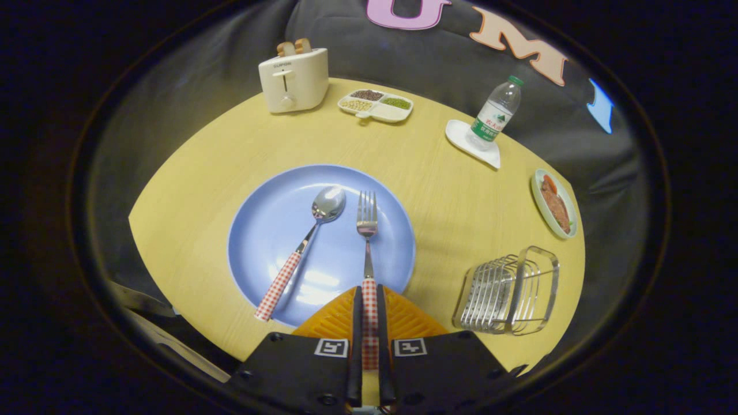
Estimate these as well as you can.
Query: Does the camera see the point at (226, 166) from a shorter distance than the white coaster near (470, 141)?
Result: Yes.
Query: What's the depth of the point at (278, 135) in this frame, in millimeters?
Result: 299 mm.
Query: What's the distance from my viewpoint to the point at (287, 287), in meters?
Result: 0.176 m.
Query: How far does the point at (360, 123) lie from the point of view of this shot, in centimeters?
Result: 33.7 cm.
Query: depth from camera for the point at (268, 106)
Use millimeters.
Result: 312 mm.
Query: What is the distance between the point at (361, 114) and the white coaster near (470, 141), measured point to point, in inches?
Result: 9.6 in.
